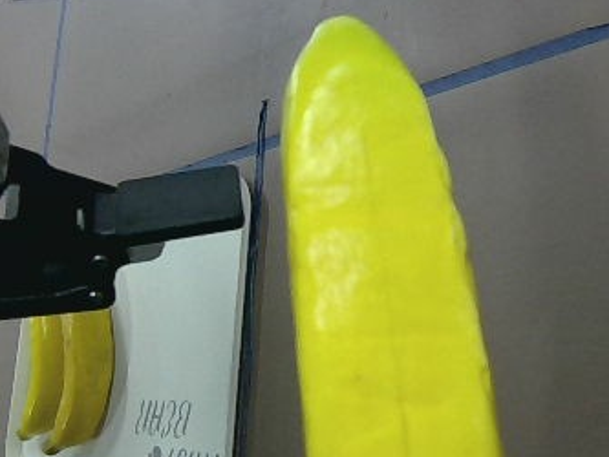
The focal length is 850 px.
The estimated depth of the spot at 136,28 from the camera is 0.866m.
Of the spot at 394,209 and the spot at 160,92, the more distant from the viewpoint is the spot at 160,92.
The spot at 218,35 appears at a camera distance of 0.742m.
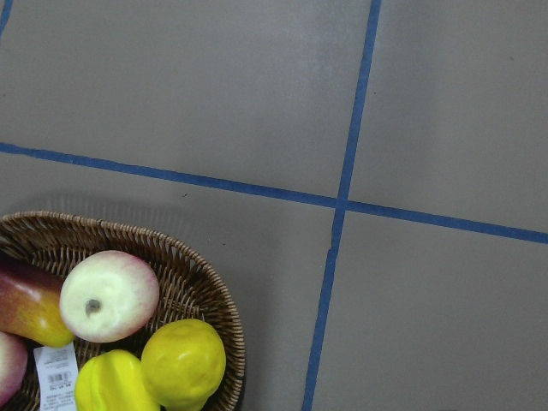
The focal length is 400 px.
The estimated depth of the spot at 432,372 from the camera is 0.379m.
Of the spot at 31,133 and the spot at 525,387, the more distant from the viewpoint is the spot at 31,133.
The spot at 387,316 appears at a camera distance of 0.386m.
